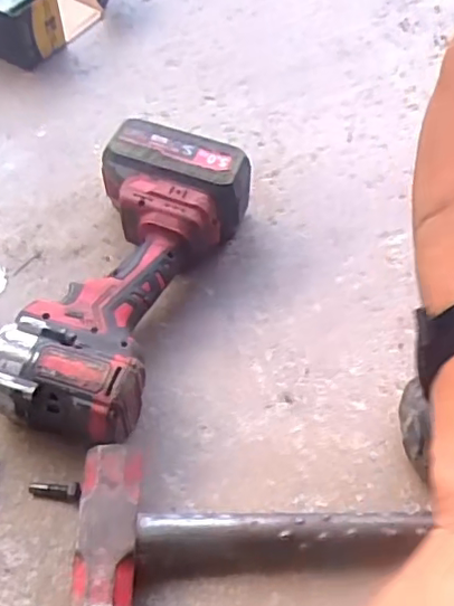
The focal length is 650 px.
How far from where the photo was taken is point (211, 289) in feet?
1.801

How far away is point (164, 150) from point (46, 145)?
0.551ft

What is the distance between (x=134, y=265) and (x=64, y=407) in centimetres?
12.9

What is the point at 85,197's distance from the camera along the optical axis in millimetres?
600

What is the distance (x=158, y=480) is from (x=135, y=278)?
15.3cm

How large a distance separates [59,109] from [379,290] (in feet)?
1.211

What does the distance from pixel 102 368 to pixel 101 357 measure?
1.3cm

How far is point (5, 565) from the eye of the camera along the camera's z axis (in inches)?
16.64

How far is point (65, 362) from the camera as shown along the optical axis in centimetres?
43.3

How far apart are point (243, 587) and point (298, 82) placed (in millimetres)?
519

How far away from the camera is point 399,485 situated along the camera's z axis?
462 mm

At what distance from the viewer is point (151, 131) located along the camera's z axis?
0.540 m

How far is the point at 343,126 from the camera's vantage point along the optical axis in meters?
0.674

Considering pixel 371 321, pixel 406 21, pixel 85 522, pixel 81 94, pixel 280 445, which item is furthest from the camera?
pixel 406 21

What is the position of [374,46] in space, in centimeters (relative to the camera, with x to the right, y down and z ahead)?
(16.7, -29.2, 75.1)

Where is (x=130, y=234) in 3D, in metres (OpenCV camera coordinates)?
(-0.082, -0.058, 0.549)

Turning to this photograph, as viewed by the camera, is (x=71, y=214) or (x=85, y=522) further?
(x=71, y=214)

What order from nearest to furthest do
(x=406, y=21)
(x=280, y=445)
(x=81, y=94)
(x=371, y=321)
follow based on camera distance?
(x=280, y=445) → (x=371, y=321) → (x=81, y=94) → (x=406, y=21)

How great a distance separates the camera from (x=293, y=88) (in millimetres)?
702

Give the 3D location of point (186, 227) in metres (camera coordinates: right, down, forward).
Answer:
(-0.032, -0.059, 0.510)

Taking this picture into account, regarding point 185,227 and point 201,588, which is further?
point 185,227

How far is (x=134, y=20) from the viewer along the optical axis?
752 mm

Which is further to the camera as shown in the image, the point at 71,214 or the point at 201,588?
the point at 71,214
